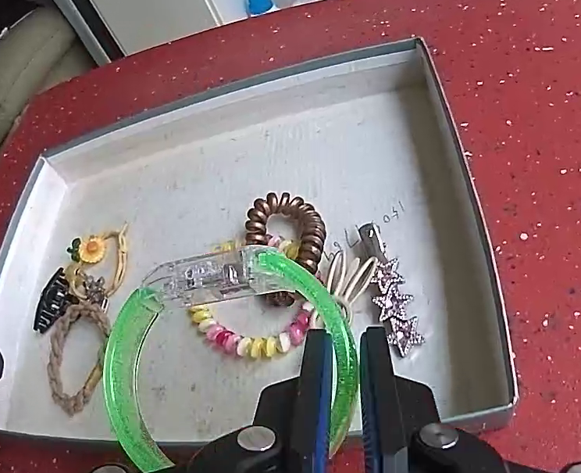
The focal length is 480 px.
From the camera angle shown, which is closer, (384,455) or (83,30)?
(384,455)

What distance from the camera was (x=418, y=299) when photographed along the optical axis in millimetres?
204

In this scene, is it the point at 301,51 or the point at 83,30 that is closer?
the point at 301,51

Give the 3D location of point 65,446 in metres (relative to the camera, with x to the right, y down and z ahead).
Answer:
(-0.114, 0.103, 0.205)

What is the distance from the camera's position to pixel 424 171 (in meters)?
0.24

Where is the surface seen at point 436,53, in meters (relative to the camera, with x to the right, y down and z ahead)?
(0.097, -0.124, 0.297)

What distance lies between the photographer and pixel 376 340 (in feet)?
0.36

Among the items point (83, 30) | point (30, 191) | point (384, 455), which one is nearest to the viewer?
point (384, 455)

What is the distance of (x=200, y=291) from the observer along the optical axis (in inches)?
5.73

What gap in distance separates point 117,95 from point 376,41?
0.802ft

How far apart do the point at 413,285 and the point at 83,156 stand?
26.0cm

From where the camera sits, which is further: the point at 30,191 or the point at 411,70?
the point at 30,191

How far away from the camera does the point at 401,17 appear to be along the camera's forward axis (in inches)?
13.18

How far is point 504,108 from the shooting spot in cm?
25.1

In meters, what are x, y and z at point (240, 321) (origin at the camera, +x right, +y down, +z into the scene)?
(-0.025, 0.041, 0.229)

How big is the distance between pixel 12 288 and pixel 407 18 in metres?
0.35

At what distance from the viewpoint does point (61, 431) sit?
232 mm

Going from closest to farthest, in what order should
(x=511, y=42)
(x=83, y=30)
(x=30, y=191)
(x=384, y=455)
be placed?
1. (x=384, y=455)
2. (x=511, y=42)
3. (x=30, y=191)
4. (x=83, y=30)

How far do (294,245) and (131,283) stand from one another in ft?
0.34

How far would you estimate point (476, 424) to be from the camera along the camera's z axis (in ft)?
0.49

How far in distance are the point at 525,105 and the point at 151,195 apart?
0.788ft

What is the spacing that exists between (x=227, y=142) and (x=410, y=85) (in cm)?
12.3

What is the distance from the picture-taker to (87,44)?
3.469 feet
